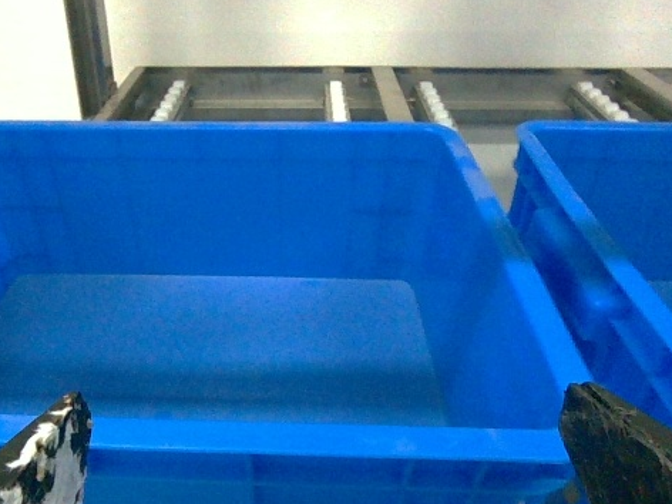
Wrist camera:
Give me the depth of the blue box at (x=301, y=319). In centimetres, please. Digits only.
51.6
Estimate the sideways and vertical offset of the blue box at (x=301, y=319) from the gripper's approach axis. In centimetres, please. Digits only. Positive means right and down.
1.2, 22.0
